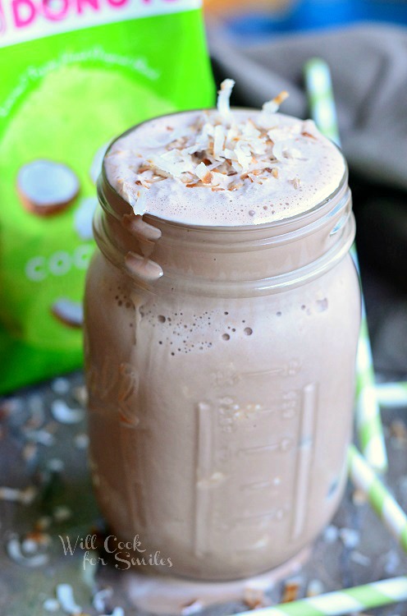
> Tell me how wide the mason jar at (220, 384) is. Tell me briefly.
A gripper closing on the mason jar at (220, 384) needs an opening of about 7.8 cm.
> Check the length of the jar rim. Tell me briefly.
The object referred to as the jar rim is roughly 6.3 cm long.
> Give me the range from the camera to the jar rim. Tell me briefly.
Relative to the camera, the jar rim sits at a depth of 30.6 cm.
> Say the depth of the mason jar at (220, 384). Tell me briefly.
From the viewpoint of this photo, the mason jar at (220, 384) is 33.1 cm away.
